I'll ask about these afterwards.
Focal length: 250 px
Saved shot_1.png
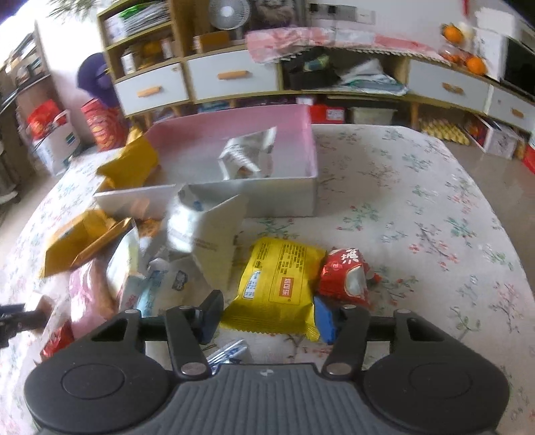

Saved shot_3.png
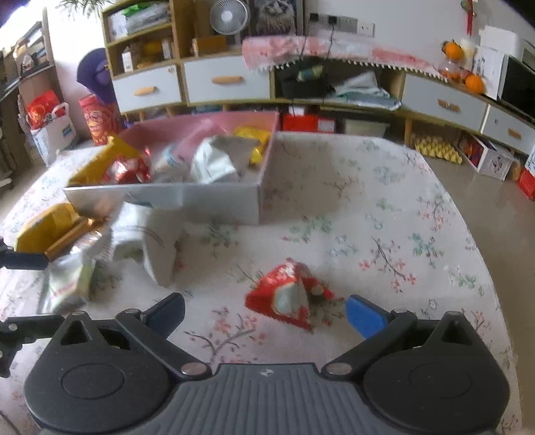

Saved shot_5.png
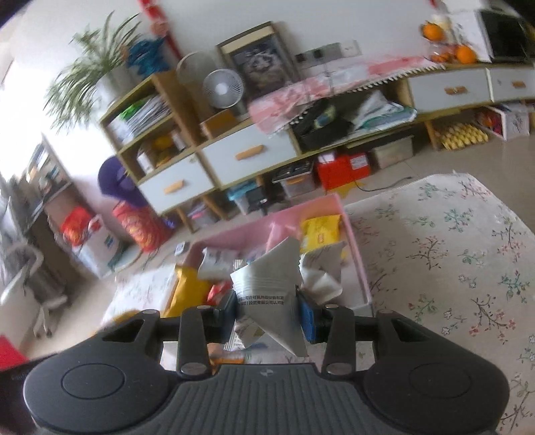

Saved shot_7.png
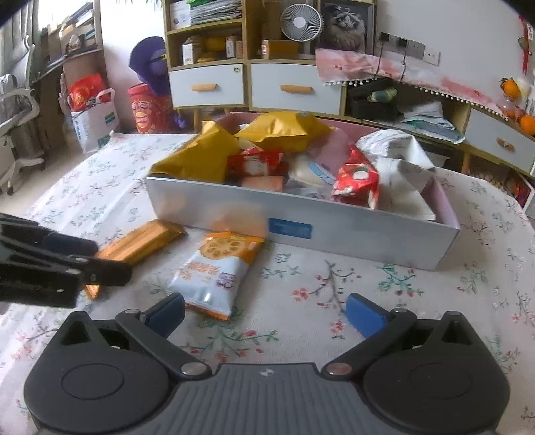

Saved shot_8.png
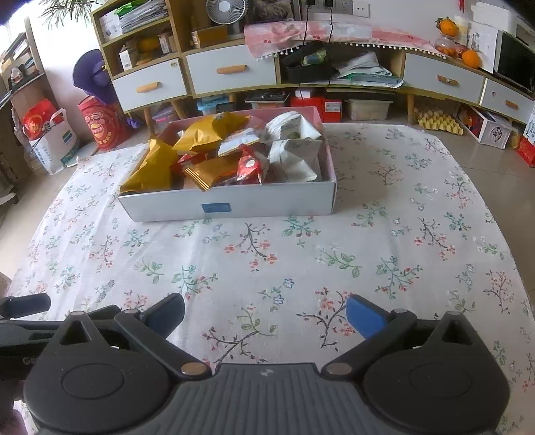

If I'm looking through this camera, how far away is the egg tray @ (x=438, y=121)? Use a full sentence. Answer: The egg tray @ (x=438, y=121) lies at roughly 93.6 centimetres from the camera.
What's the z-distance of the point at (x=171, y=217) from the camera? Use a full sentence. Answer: The depth at the point at (x=171, y=217) is 27.2 centimetres.
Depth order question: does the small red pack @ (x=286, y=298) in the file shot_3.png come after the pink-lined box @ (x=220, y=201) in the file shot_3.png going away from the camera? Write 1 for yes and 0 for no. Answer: 0
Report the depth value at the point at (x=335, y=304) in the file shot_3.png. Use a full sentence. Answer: The camera is separated from the point at (x=335, y=304) in the file shot_3.png by 17.2 centimetres.
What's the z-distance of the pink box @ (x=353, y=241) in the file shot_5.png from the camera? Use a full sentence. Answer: In camera coordinates, the pink box @ (x=353, y=241) in the file shot_5.png has a depth of 24.8 centimetres.
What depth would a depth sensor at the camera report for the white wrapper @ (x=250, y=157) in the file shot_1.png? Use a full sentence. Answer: The camera's distance to the white wrapper @ (x=250, y=157) in the file shot_1.png comes out to 22.3 centimetres.
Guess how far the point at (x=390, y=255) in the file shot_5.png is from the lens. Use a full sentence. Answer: The camera sees the point at (x=390, y=255) in the file shot_5.png at a depth of 26.7 centimetres.
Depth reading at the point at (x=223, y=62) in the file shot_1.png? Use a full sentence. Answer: The estimated depth of the point at (x=223, y=62) in the file shot_1.png from the camera is 78.9 centimetres.
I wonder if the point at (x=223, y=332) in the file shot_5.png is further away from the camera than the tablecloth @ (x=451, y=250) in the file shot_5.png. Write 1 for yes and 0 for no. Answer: 0
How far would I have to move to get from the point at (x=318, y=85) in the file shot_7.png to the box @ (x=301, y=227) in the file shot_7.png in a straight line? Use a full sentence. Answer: The segment joining the point at (x=318, y=85) in the file shot_7.png and the box @ (x=301, y=227) in the file shot_7.png has a length of 85.0 centimetres.
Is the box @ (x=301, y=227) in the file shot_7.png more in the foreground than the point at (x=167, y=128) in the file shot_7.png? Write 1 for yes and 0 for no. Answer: 1
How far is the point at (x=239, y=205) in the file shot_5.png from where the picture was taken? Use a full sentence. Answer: The camera sees the point at (x=239, y=205) in the file shot_5.png at a depth of 116.3 centimetres.
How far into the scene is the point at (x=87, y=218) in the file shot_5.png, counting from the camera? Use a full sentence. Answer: The photo places the point at (x=87, y=218) in the file shot_5.png at a depth of 131.8 centimetres.
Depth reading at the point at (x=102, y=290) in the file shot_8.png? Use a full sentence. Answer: The z-distance from the camera to the point at (x=102, y=290) in the file shot_8.png is 23.2 centimetres.
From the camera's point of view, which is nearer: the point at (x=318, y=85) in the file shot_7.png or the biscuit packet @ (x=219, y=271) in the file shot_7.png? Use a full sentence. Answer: Looking at the point at (x=318, y=85) in the file shot_7.png and the biscuit packet @ (x=219, y=271) in the file shot_7.png, the camera sits closer to the biscuit packet @ (x=219, y=271) in the file shot_7.png.
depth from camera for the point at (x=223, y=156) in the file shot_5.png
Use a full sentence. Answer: The camera's distance to the point at (x=223, y=156) in the file shot_5.png comes out to 97.8 centimetres.
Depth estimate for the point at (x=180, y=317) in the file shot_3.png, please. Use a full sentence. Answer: The point at (x=180, y=317) in the file shot_3.png is at a depth of 11.6 centimetres.
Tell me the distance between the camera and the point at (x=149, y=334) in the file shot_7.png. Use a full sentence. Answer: The depth at the point at (x=149, y=334) in the file shot_7.png is 7.0 centimetres.
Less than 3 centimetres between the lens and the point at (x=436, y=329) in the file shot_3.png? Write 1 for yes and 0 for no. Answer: 0
